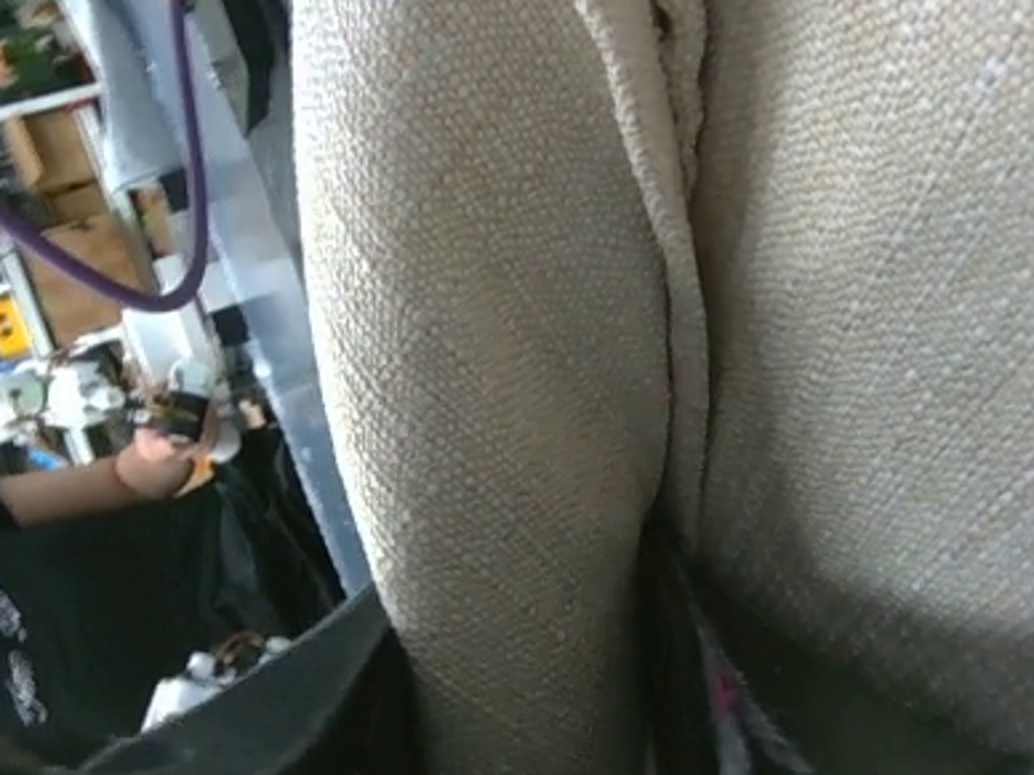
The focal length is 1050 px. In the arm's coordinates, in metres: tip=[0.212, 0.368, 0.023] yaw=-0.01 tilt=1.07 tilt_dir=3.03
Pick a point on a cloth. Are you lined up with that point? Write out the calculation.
Cloth: pixel (878, 174)
Spot straight below the gripper: (630, 519)
Error right in the image ~ 0.031 m
Error up in the image ~ 0.075 m
Image right, in the arm's axes = (cos(yaw), sin(yaw)) = (cos(-0.01), sin(-0.01)) = (1.000, -0.010)
Image up, in the arm's axes = (-sin(yaw), cos(yaw)) = (0.010, 1.000)
Move = error right * image right + error up * image up = 0.031 * (1.000, -0.010) + 0.075 * (0.010, 1.000) = (0.032, 0.075) m
Goal = tip + move = (0.212, 0.368) + (0.032, 0.075) = (0.244, 0.443) m
Length of the move = sqrt(0.032**2 + 0.075**2) = 0.082 m
Lined up (within 0.02 m)? 0.082 >= 0.02, so no
